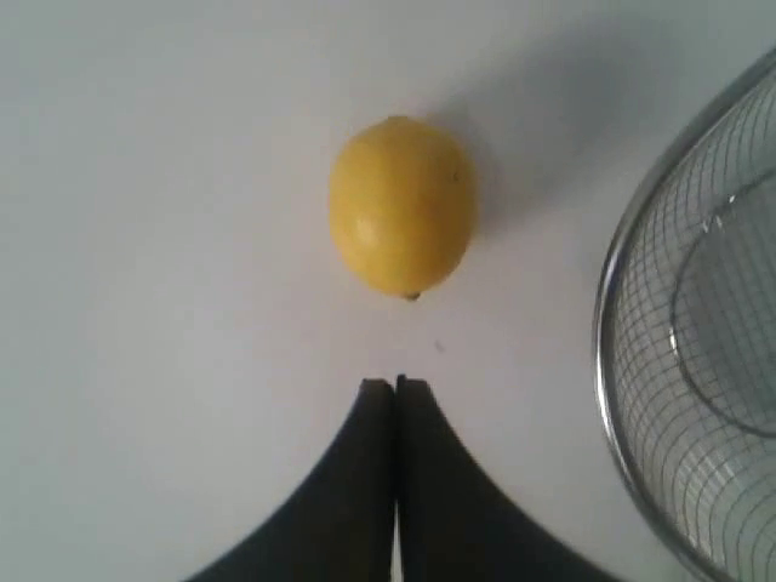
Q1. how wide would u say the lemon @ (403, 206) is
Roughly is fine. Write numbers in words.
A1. Five centimetres.

